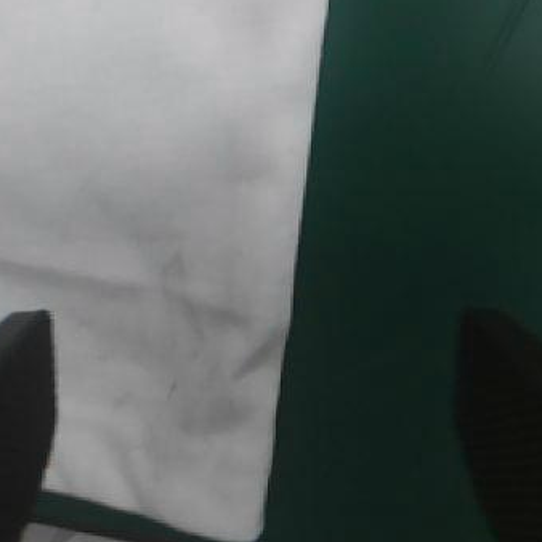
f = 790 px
By how much should the gripper move forward to bring its tips level with the cloth at (26, 34)?

That'd be 5.2 cm.

The cloth at (26, 34) sits on which side of the fingers, left or right?

For the cloth at (26, 34), it's left.

